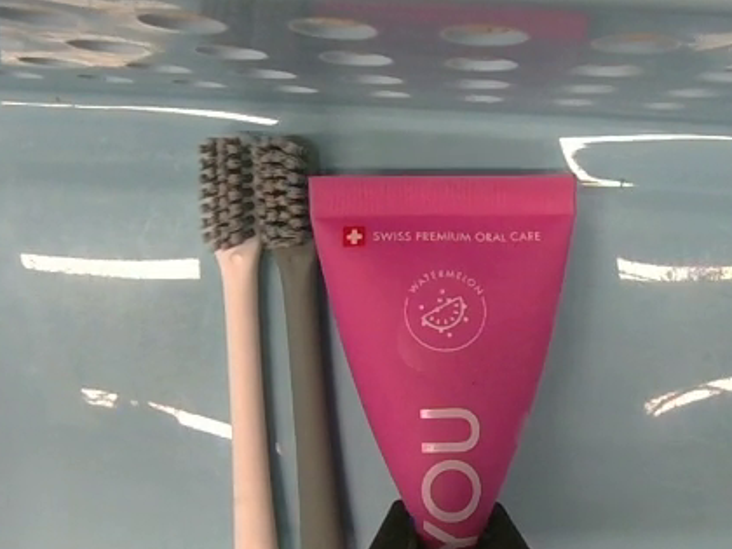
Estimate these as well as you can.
Please tell me the depth of pixel (508, 136) as seen from the camera.
=> 14.1 centimetres
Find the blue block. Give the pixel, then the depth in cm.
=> no blue block in this image
Roughly how far is pixel (75, 502) from pixel (412, 462) in the actual scene?
=> 8.6 centimetres
What's the depth of the pink tube at (445, 335) in this frame?
=> 12.1 centimetres
